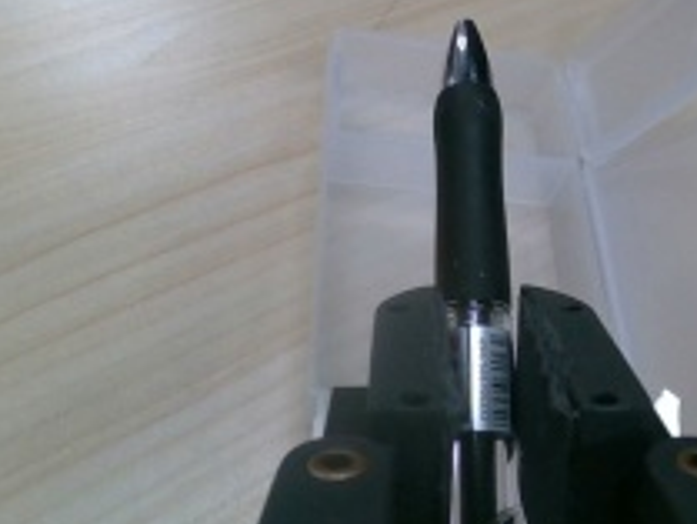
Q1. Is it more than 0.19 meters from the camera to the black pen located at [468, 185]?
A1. no

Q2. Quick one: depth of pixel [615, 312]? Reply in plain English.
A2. Estimated at 0.194 meters.

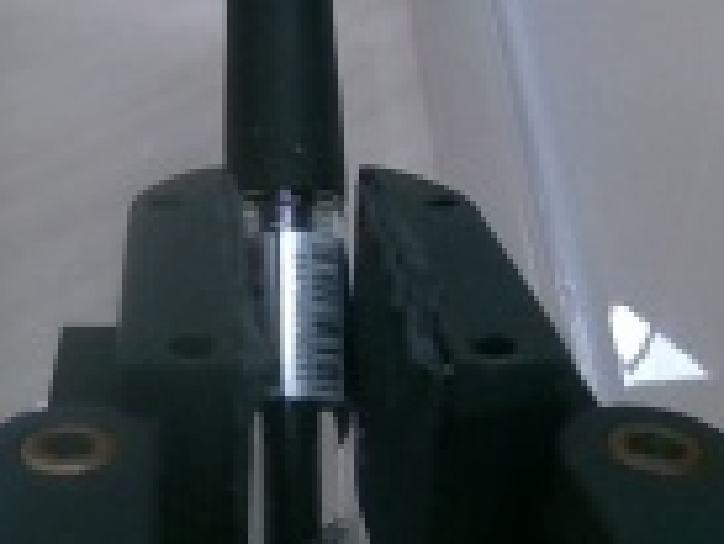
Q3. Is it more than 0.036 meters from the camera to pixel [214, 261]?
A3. yes

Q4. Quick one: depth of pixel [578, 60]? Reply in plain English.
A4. Estimated at 0.178 meters.

